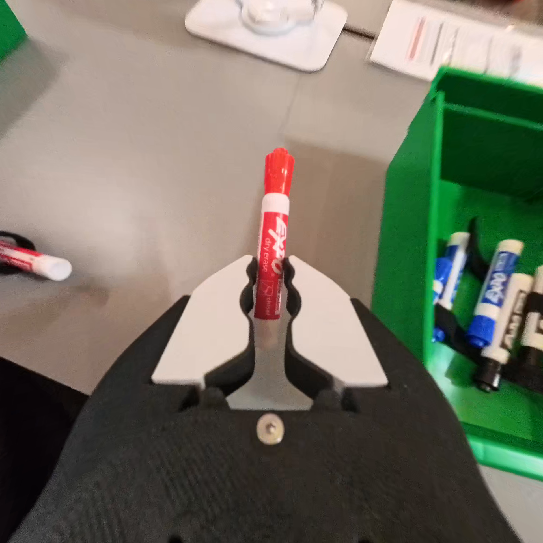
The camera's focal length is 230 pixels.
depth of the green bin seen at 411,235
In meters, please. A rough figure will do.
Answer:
0.17m.
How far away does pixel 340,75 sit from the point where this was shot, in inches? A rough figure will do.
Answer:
13in.
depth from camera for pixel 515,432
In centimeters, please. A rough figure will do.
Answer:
20cm.
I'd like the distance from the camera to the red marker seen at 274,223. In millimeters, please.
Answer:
134mm.
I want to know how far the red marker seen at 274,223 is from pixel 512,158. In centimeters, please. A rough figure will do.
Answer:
29cm.
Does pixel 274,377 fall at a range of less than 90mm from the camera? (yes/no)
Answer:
No.
